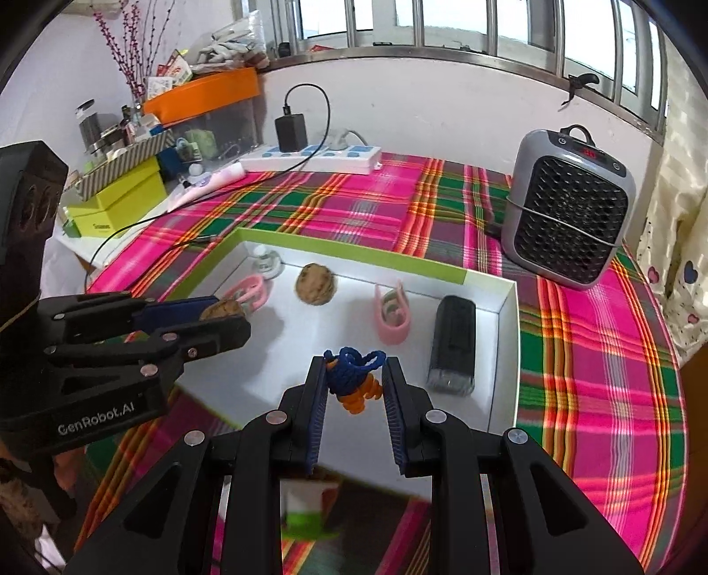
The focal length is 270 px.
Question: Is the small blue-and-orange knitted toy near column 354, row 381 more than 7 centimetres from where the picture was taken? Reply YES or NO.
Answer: YES

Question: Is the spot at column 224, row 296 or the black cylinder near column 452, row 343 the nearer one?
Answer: The black cylinder near column 452, row 343

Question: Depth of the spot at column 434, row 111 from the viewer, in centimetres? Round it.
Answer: 43 centimetres

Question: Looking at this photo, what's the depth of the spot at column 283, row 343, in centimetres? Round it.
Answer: 19 centimetres

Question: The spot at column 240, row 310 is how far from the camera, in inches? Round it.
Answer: 6 inches

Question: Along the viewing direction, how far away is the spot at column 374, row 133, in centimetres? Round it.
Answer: 50 centimetres

